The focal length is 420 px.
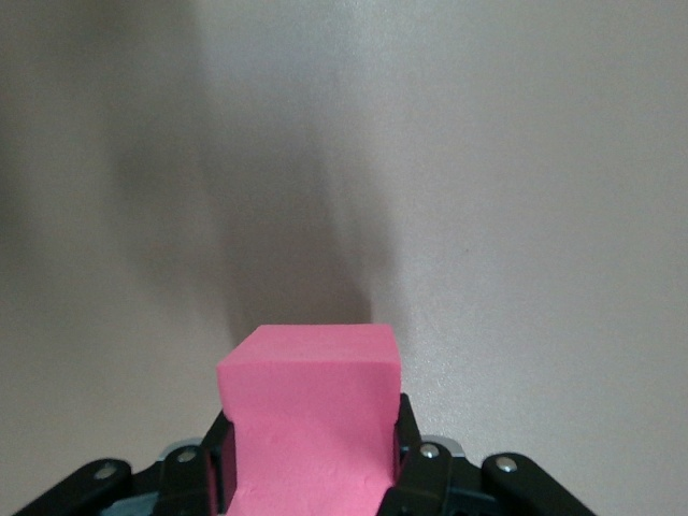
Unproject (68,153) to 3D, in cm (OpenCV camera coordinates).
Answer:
(-14.4, -5.5, 21.3)

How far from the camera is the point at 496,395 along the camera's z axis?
0.714 ft

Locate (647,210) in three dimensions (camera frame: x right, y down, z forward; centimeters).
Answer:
(15.6, -2.6, 21.4)

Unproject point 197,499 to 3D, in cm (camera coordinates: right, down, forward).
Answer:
(-3.2, 5.2, 8.9)

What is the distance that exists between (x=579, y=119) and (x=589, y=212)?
0.157ft

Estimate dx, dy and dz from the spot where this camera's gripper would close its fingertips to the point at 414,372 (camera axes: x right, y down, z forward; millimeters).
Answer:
(46, -1, 54)

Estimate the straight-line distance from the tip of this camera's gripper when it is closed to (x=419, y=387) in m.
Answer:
0.073

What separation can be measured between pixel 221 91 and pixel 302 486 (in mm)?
185

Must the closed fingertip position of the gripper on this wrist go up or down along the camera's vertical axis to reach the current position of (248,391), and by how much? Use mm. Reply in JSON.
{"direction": "up", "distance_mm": 19}

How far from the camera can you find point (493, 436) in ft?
0.717

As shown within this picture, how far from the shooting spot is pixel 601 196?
0.214m

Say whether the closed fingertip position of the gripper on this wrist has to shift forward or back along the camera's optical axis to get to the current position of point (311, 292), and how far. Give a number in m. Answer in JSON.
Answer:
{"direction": "forward", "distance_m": 0.052}

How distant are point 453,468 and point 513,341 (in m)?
0.123

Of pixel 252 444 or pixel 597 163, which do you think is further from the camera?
pixel 597 163

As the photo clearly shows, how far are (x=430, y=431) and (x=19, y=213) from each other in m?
0.243

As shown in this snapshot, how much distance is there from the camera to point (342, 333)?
171 millimetres

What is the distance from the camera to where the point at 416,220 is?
21.5 centimetres

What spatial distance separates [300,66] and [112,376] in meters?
0.189

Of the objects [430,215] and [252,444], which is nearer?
[252,444]

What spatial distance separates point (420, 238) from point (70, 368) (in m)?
0.196

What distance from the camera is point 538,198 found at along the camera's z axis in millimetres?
214

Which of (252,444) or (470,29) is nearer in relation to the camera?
(252,444)

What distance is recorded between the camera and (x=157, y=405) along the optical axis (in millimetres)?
218

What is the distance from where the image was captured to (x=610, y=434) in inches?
8.59

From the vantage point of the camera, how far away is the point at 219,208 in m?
0.214
